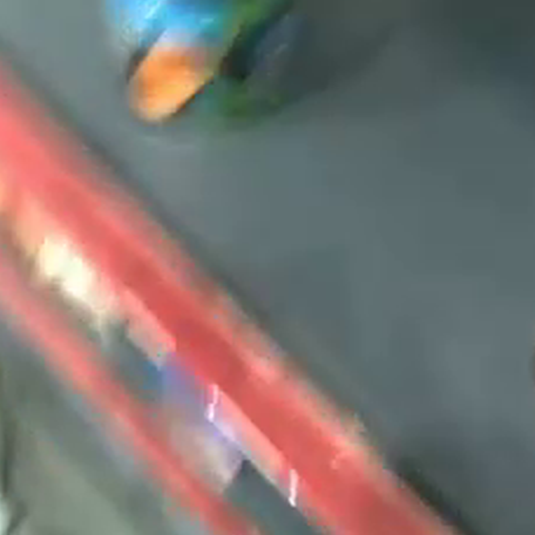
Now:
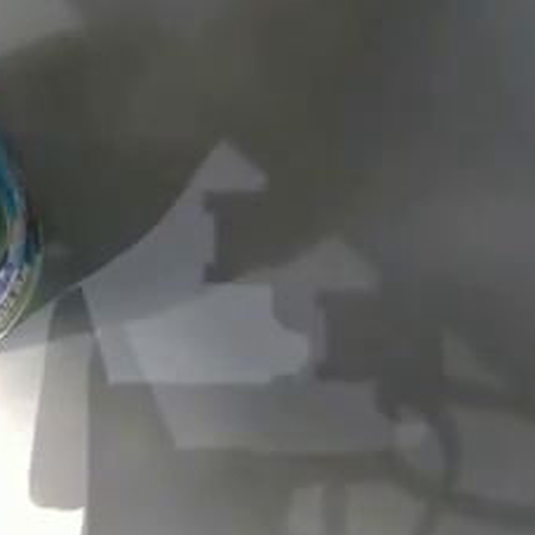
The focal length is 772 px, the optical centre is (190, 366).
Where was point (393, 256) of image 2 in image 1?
[511, 57]
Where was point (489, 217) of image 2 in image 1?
out of view
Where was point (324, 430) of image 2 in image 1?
[453, 160]
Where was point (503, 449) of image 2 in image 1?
out of view
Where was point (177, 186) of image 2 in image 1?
[355, 3]
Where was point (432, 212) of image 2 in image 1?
out of view
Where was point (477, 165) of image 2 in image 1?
out of view
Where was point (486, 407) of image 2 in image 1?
out of view
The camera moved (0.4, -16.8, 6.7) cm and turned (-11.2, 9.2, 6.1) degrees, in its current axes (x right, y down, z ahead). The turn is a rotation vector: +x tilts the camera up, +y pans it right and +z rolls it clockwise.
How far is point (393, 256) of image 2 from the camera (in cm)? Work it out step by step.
Same point in image 1: (511, 57)
Lens distortion: small
Corrected for the turn = (511, 57) rotated by (11.2, -9.2, -6.1) degrees = (355, -142)
Parallax in y = -142 - 256 = -398 px
Pixels from centre = -142 - 366 = -508 px
Depth = (focal length × move down - pixels from centre × move ahead) / parallax = (772 × (-16.8) - (-508) × 6.7) / (-398) = (-12969.6 - (-3403.6)) / (-398) = -9566 / (-398) = 24.0 cm
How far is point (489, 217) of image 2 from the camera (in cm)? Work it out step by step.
Same point in image 1: out of view, so can't triangulate
Depth by eye ≈ 24.2 cm
